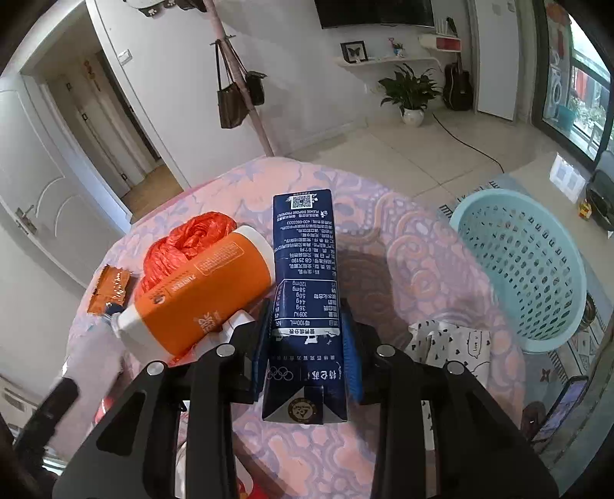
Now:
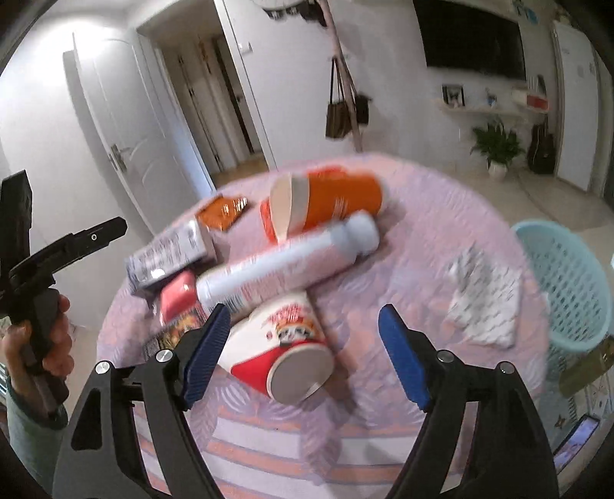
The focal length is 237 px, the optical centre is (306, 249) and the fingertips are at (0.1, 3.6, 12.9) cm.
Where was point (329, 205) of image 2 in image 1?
[194, 328]
